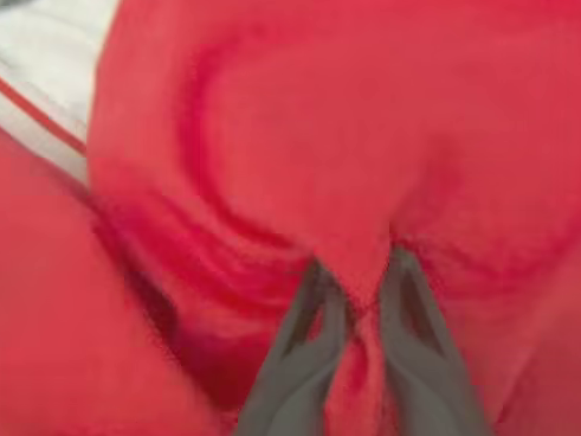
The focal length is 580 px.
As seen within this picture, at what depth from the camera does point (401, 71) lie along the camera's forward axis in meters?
0.121

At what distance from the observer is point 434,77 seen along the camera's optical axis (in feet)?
0.396

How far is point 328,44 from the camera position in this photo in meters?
0.125

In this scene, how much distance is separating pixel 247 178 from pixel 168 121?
21mm

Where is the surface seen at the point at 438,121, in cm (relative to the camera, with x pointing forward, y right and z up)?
(11.7, 3.1, 2.0)

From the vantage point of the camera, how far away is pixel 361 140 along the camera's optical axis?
116 mm

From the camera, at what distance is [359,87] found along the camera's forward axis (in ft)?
0.398

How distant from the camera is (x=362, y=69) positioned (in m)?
0.122

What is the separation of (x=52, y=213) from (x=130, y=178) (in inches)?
0.65

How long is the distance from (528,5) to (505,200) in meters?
0.047

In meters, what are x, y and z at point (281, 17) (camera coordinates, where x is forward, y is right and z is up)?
(0.127, -0.002, 0.044)

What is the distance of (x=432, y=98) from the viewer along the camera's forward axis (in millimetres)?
119

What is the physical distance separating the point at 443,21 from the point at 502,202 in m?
0.042

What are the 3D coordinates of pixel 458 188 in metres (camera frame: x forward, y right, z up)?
(0.115, 0.034, 0.006)

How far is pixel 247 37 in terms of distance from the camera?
129 millimetres

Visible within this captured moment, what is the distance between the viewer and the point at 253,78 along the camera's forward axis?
12.7 centimetres

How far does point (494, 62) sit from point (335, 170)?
0.143 ft

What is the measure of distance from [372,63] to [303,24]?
0.057 ft
